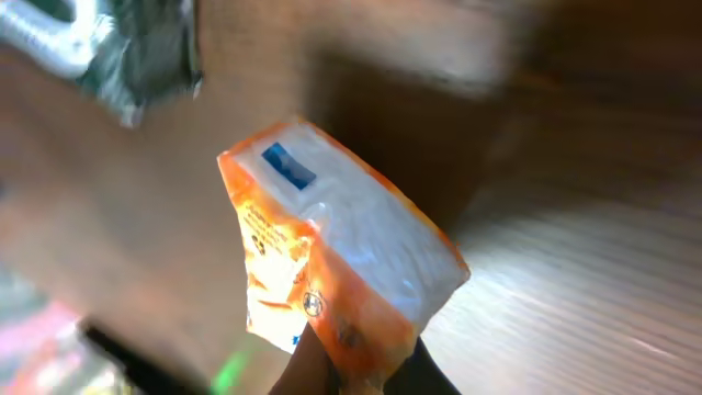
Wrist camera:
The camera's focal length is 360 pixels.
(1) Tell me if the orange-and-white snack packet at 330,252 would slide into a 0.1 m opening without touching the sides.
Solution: Yes.
